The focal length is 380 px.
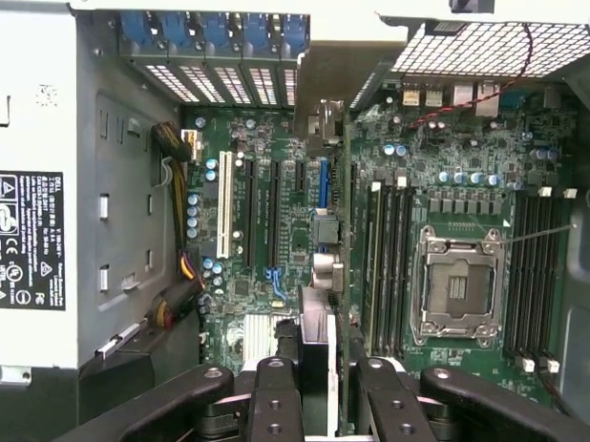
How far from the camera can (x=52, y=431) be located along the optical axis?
0.577ft

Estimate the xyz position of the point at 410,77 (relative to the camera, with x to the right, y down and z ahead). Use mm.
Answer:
(85, -106, 277)

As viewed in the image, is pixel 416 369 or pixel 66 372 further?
pixel 416 369

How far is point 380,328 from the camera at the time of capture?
316mm

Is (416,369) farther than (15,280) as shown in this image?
Yes

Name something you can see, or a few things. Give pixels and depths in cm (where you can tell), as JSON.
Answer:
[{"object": "motherboard", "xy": [278, 242], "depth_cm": 31.5}, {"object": "gpu", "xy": [346, 242]}, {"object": "CPU socket", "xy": [455, 278], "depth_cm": 31.4}]

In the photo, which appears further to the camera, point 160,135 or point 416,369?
point 416,369

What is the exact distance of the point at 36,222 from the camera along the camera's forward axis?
172mm

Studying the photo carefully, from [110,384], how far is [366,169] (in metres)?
0.233

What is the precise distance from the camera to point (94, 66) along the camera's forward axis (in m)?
0.183

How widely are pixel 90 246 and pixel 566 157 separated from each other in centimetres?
35.6

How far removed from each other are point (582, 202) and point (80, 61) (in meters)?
0.361

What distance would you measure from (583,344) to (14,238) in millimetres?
390

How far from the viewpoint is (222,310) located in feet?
1.046

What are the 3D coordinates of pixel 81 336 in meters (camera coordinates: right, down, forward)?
(-0.103, 0.056, 0.180)

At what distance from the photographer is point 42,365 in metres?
0.176

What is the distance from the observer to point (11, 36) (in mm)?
167

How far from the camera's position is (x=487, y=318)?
12.29 inches
